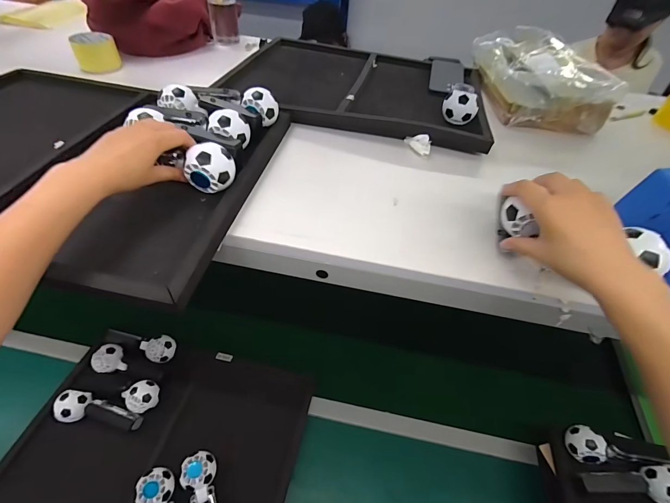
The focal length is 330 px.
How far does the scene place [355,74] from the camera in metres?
0.813

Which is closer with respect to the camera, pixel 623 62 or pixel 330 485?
pixel 330 485

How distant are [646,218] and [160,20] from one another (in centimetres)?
103.2

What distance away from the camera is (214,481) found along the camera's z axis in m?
0.675

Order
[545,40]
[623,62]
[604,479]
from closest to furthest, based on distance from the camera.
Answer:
1. [604,479]
2. [545,40]
3. [623,62]

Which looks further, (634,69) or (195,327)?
(634,69)

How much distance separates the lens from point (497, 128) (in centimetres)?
71.0

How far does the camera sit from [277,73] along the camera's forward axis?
0.766 m

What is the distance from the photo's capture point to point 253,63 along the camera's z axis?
787mm

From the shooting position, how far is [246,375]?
81.2 cm

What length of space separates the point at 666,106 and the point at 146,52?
125.5 centimetres

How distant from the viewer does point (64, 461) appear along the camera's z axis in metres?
0.667

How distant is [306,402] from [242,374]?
17.2 centimetres

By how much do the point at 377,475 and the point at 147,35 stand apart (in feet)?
3.706

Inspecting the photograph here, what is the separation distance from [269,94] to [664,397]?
62.4 cm

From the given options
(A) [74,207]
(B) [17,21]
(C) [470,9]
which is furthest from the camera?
(C) [470,9]

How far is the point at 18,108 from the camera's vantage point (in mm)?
609

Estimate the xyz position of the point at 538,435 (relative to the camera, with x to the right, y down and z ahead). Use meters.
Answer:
(0.435, 0.393, 0.699)

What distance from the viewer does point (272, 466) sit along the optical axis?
695 mm

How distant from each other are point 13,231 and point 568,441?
92.1cm

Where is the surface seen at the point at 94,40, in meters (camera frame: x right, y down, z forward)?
(-0.542, -0.474, 0.737)

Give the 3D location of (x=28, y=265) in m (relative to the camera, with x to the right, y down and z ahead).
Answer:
(-0.274, 0.012, 0.293)

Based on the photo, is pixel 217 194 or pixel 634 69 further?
pixel 634 69
